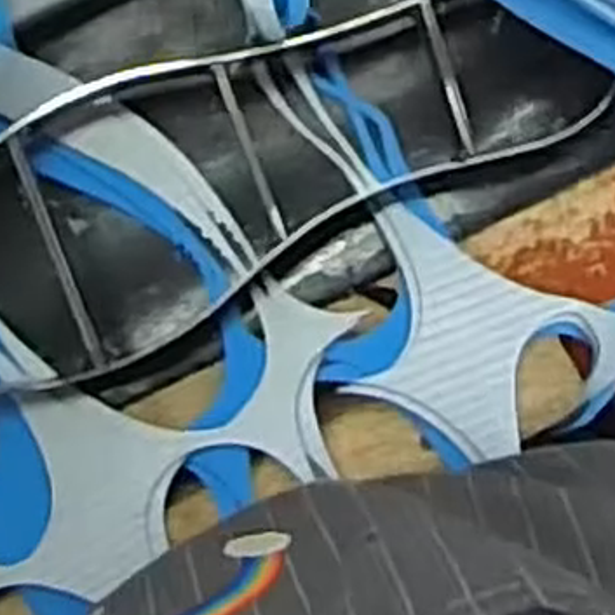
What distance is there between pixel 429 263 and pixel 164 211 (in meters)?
0.11

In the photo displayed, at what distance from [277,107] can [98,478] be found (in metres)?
0.16

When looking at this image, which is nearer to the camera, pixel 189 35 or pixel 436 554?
pixel 436 554

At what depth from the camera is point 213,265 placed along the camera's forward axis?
0.48 meters

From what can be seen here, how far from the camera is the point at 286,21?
16.66 inches

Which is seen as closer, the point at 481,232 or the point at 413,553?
the point at 413,553

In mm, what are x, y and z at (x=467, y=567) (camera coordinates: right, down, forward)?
(32, 52, 245)

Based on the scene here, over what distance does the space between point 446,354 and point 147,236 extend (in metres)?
0.13

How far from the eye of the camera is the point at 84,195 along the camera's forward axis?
19.05 inches

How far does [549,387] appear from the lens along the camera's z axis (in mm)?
463

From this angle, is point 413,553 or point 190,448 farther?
point 190,448

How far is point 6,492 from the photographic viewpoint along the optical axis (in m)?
0.47

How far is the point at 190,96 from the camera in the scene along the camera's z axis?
19.00 inches

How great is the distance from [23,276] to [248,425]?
0.11m

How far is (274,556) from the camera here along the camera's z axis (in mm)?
303

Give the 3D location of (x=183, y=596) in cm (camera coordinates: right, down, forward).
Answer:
(-3.0, 7.0, 29.3)

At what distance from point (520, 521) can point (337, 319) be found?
6.39 inches

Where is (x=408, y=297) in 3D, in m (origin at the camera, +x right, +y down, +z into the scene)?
(0.038, -0.004, 0.461)

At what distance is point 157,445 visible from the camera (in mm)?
460

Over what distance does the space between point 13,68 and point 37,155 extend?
3.7 centimetres

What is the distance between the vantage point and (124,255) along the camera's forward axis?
0.48m
